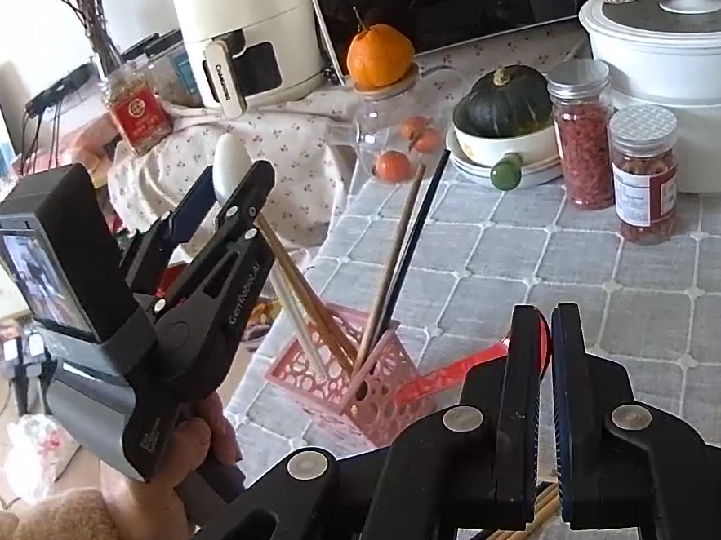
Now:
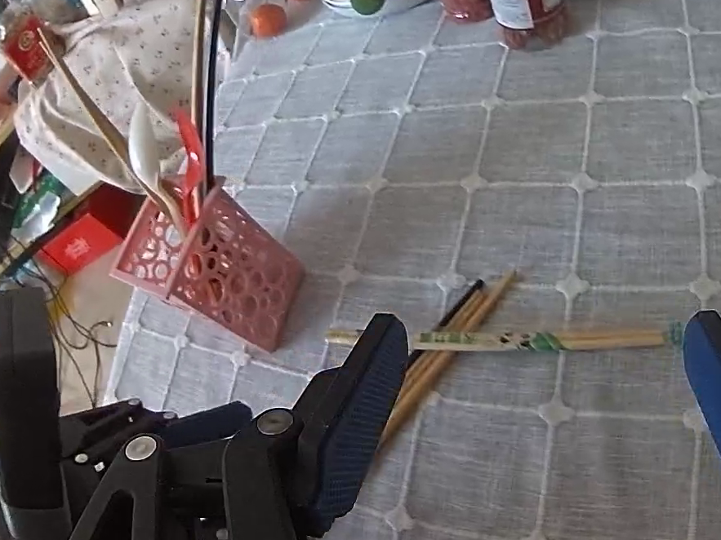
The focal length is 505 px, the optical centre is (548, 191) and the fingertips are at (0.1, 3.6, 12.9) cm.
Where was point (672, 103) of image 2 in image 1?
out of view
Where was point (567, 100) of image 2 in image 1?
[675, 292]
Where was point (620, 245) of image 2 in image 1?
[714, 412]
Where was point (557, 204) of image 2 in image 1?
[665, 377]
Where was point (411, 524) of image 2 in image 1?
out of view
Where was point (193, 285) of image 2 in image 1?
[340, 397]
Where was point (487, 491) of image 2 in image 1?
out of view
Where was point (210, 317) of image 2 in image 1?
[345, 422]
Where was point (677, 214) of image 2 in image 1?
out of view
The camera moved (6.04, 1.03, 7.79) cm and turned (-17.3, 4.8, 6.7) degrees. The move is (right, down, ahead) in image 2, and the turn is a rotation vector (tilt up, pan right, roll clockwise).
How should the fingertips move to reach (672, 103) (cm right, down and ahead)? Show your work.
Same point in image 1: out of view, so can't triangulate
Estimated depth ≈ 33.0 cm
Right of the camera ≈ 8.4 cm
Down from the camera ≈ -5.9 cm
From the fingertips = (right, down, depth) - fingertips = (8.4, -5.9, 33.0) - (0.1, 3.6, 12.9) = (8.3, -9.5, 20.1) cm
If I closed now, would that point be between the fingertips? no
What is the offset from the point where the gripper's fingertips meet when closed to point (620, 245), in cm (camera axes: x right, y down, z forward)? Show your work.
Same point in image 1: (714, 412)
Lens distortion: too large to triangulate
Estimated depth ≈ 28.0 cm
Right of the camera = (x - centre x) × depth / focal length = (620 - 548) × 28.0 / 505 = 4.0 cm
Down from the camera = (y - centre y) × depth / focal length = (245 - 191) × 28.0 / 505 = 3.0 cm
From the fingertips = (right, down, depth) - fingertips = (4.0, 3.0, 28.0) - (0.1, 3.6, 12.9) = (3.9, -0.6, 15.1) cm
If I closed now, would that point be between the fingertips? no
